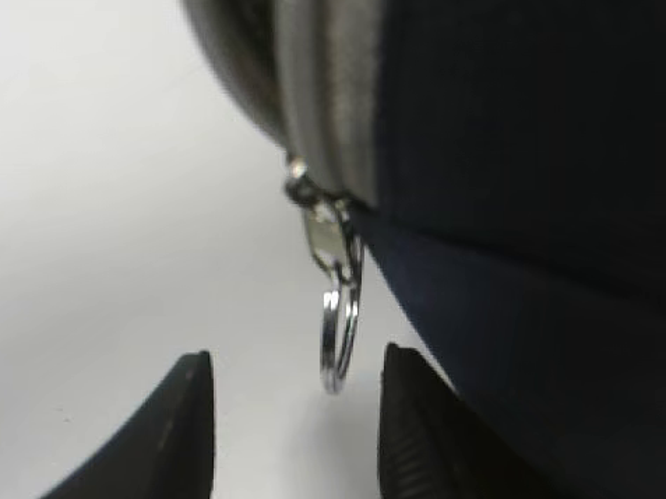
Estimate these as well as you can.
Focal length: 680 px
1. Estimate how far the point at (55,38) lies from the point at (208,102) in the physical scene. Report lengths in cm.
7 centimetres
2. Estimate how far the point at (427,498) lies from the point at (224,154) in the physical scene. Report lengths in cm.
15 centimetres
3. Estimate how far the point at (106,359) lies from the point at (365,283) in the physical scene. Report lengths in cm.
8 centimetres
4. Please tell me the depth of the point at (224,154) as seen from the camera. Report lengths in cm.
21 centimetres
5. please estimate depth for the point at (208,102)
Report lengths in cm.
22 centimetres
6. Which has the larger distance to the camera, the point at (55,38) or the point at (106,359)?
the point at (55,38)
